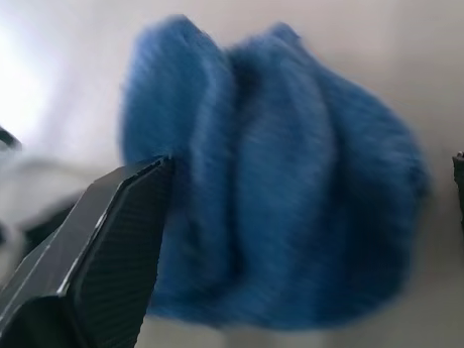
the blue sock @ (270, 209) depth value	8.5 centimetres
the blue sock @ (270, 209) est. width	5.8 centimetres
